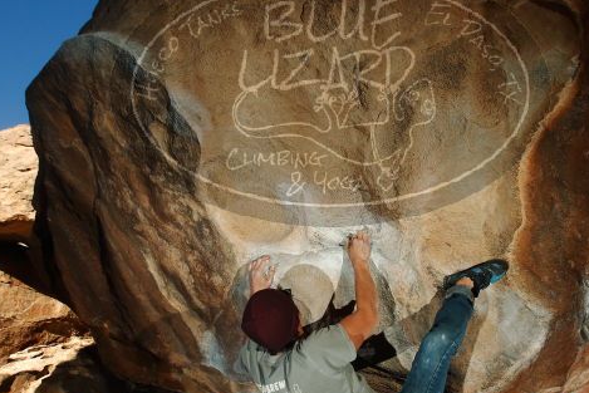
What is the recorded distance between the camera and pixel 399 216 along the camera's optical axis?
2002mm

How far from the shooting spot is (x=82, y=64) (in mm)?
2102

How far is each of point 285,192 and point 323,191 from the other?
143mm

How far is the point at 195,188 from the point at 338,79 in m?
0.68

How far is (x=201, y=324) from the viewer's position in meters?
2.42

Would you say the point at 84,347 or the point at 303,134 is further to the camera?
the point at 84,347

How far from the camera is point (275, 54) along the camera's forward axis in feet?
6.07

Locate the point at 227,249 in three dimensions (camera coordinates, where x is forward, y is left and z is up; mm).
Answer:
(2147, 259, -209)

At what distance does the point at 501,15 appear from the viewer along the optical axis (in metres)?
1.72

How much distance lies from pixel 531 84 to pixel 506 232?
537mm

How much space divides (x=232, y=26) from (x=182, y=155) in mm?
494

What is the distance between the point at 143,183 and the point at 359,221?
87cm

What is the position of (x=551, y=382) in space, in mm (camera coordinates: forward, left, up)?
(2307, -1147, -828)

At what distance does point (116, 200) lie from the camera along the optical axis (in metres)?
2.34

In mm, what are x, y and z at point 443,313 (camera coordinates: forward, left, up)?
(1985, -562, -439)

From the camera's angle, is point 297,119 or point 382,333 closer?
point 297,119

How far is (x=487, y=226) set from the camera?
6.42 feet

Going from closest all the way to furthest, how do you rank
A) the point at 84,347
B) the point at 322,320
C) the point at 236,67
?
the point at 236,67 < the point at 322,320 < the point at 84,347

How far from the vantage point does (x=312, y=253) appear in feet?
7.01

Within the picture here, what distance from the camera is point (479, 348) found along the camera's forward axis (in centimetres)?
219

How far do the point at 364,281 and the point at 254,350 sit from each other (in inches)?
19.6

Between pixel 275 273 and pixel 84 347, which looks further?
pixel 84 347

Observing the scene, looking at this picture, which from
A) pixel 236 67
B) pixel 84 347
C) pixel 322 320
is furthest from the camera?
pixel 84 347
